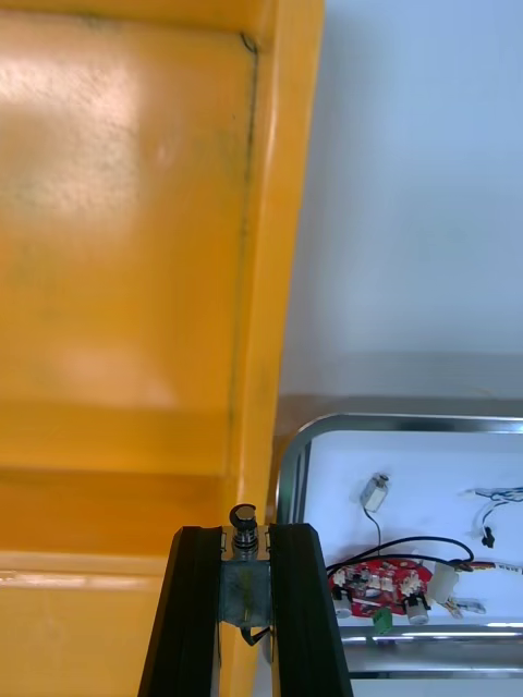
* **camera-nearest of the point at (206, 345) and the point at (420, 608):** the point at (206, 345)
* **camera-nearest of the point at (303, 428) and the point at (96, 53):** the point at (96, 53)
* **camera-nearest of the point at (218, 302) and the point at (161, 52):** the point at (161, 52)
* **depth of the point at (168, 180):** 9 inches
